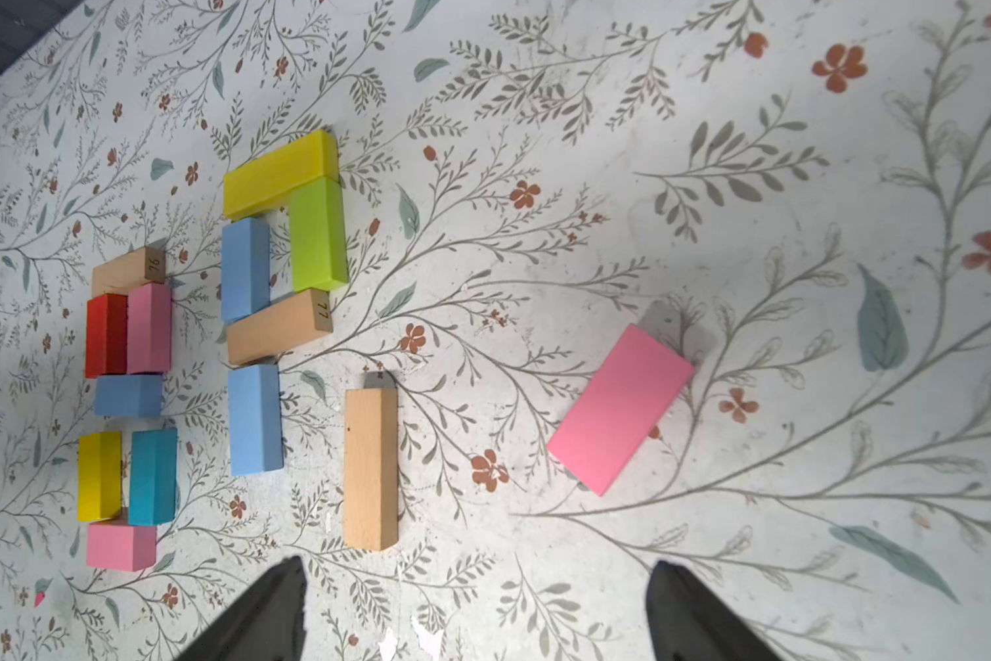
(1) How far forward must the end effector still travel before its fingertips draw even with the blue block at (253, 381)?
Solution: 166 mm.
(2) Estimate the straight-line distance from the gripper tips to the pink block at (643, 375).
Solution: 107 mm.
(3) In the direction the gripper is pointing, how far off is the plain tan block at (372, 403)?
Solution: 128 mm.
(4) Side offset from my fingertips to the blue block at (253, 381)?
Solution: Left 141 mm.
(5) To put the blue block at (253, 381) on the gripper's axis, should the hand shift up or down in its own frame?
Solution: Down.
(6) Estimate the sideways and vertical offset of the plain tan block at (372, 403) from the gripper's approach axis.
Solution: Left 59 mm and down 43 mm.
